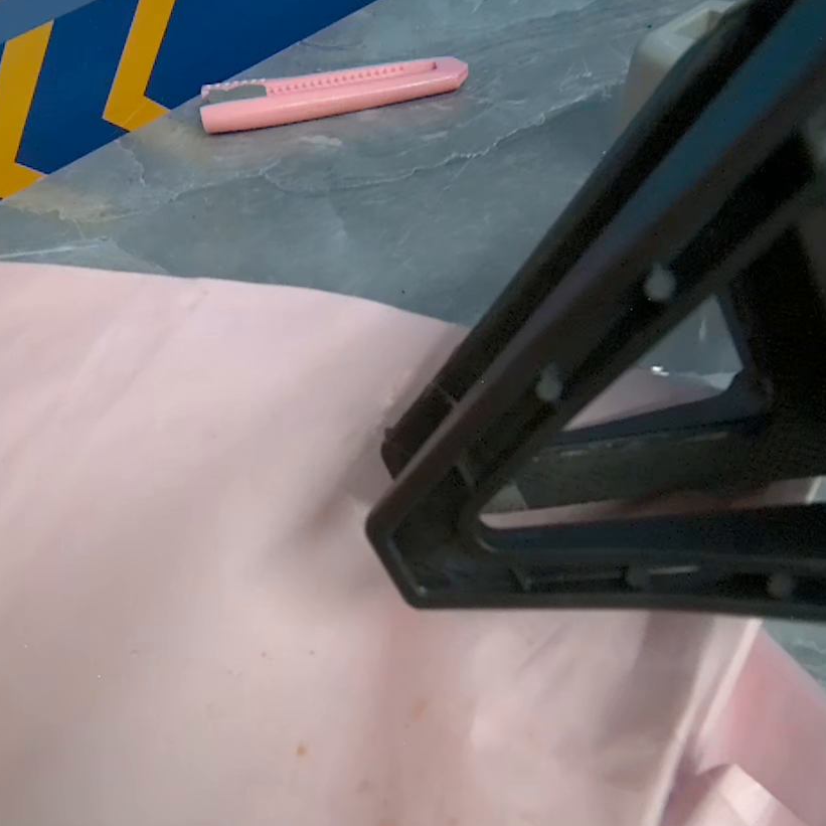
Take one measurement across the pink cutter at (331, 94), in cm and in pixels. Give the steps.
Physical size ≈ 13.9 cm
Opposite edges: (200, 110), (465, 79)
Size in the image = √((465 - 200)² + (110 - 79)²) = 267 px
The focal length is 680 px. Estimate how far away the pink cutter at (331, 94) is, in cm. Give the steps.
Depth = focal length × physical size / size in the image = 680 × 13.9 / 267 = 35.4 cm
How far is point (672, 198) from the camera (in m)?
0.064
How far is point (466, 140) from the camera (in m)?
0.333
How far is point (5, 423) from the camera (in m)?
0.151
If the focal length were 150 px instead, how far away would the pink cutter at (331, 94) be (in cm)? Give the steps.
Depth = focal length × physical size / size in the image = 150 × 13.9 / 267 = 7.8 cm
